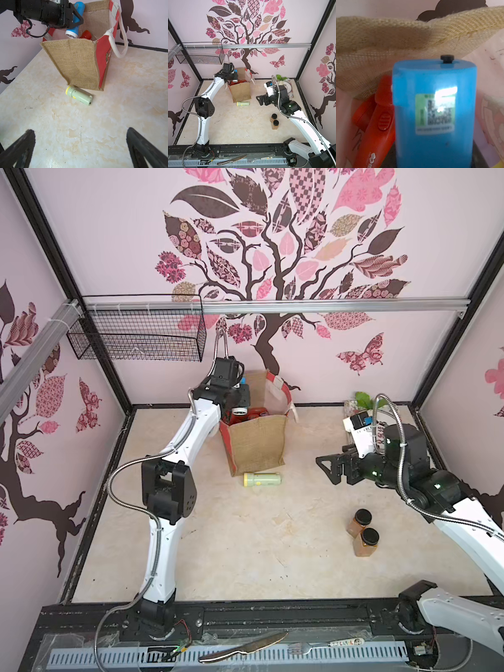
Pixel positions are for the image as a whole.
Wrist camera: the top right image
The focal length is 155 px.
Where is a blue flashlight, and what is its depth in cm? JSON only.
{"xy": [432, 83], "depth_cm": 6.1}
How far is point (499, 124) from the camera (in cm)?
22.4
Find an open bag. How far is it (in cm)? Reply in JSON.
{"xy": [375, 35], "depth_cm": 8.7}
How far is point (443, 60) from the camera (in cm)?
7.5
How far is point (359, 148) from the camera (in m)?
0.177
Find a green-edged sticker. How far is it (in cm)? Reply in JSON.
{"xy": [435, 114], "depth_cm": 6.3}
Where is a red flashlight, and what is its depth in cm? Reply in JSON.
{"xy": [372, 145], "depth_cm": 17.2}
